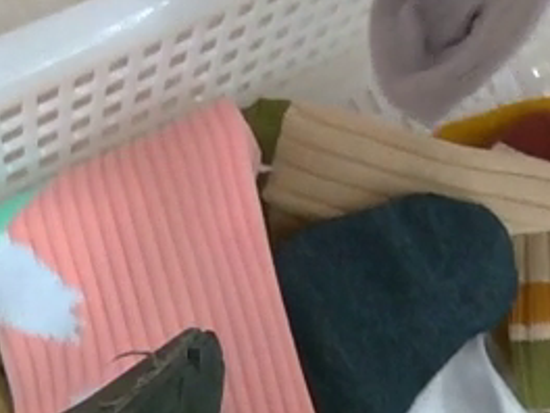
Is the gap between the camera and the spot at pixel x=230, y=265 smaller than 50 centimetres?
Yes.

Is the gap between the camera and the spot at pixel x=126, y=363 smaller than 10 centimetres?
No.

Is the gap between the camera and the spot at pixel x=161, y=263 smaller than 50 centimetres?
Yes.

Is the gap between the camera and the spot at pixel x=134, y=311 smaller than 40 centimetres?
Yes.

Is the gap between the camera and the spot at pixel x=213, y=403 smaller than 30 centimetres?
Yes.

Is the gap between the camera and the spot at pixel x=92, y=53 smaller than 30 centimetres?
Yes.

